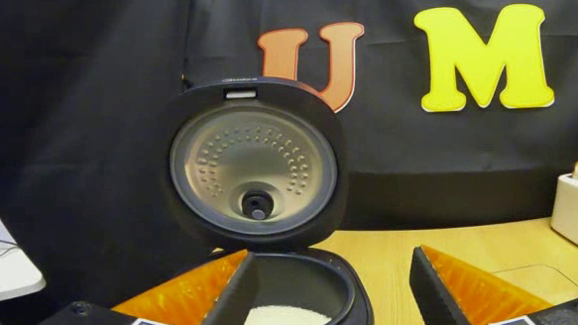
**Question:** is pixel (149, 307) nearer to camera compared to pixel (280, 267)
Return a boolean.
**Answer:** True

**Question:** distance from pixel (565, 11) to pixel (514, 105) (m)? A rough figure will do. Digits only.
**Answer:** 0.31

**Question:** Is the separation between pixel (541, 189) and the camera under 0.3 metres? Return a boolean.
**Answer:** False

**Question:** Pixel (386, 247) closer than 0.36 metres to the lens? Return a boolean.
**Answer:** False

**Question:** What's the depth to pixel (514, 105) (m)? A rough figure will do. Digits only.
**Answer:** 0.57

**Question:** Find the distance between pixel (104, 141) and pixel (280, 267). Measure in m. A rough figure will do. Digits only.
**Answer:** 0.70

